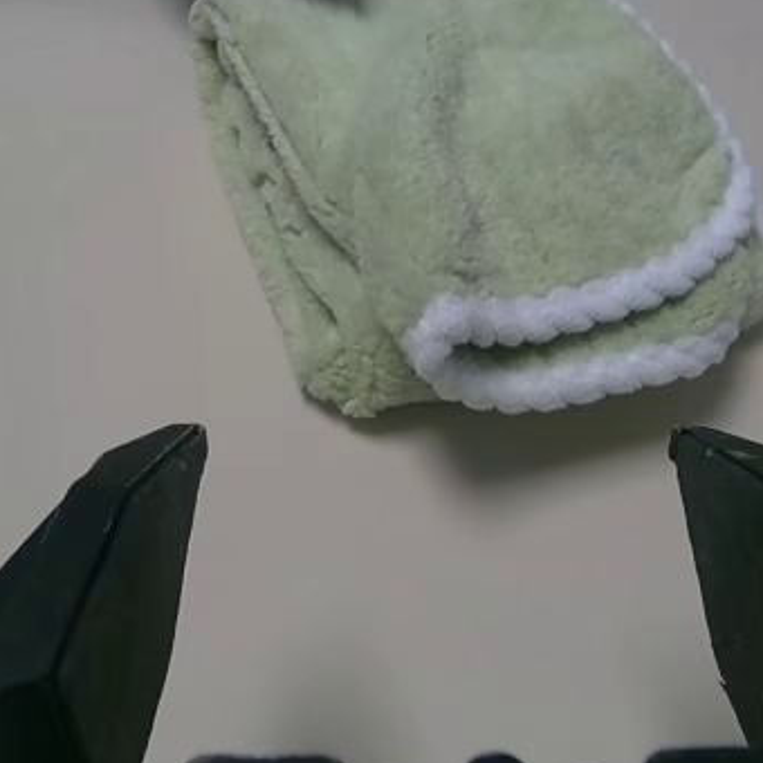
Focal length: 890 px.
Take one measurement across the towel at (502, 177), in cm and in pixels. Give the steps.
Actual size ~ 13.8 cm
Endpoints: (234, 217), (736, 144)
Size in the image = sqrt((736 - 234)**2 + (217 - 144)**2) = 507 px
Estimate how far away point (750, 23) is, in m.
0.34
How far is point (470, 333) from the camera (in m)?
0.18
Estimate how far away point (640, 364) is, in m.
0.20
